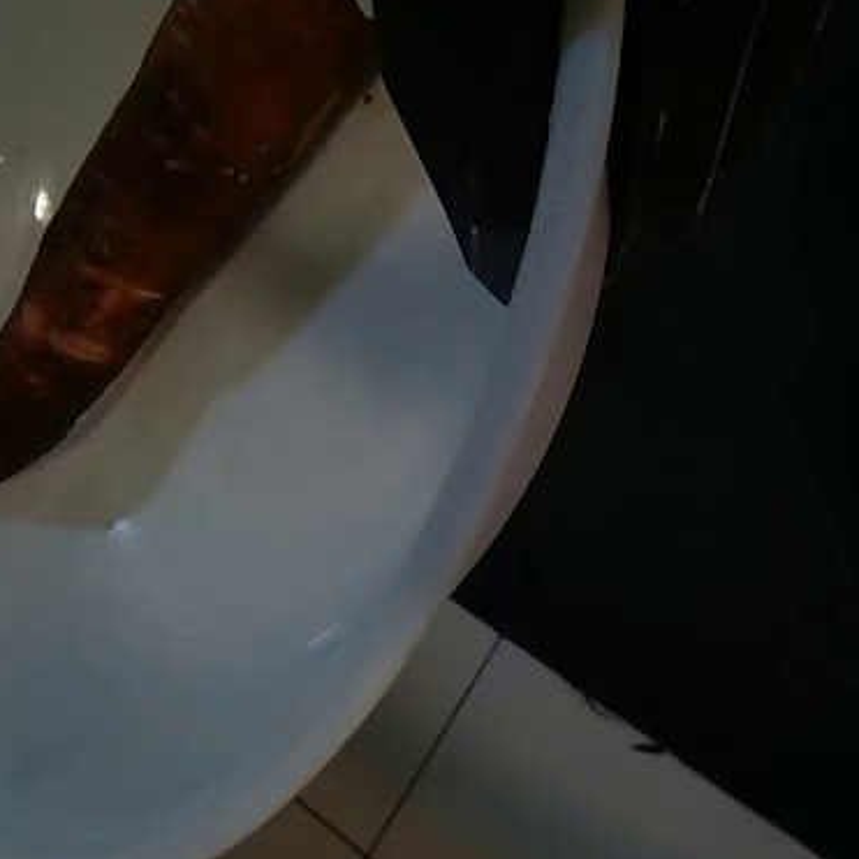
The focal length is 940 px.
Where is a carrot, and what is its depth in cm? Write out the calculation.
Location: (260, 54)
Edge pixels: (93, 149), (245, 233)
Span in the image = sqrt((245 - 93)**2 + (233 - 149)**2) = 174 px
Actual span ~ 2.4 cm
Depth = focal length * actual span / span in the image = 940 * 2.4 / 174 = 13.0 cm
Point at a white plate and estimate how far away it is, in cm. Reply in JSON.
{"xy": [75, 672], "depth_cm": 13.5}
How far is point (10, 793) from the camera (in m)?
0.12
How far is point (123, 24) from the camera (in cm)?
16.4
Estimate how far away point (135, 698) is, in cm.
12.7
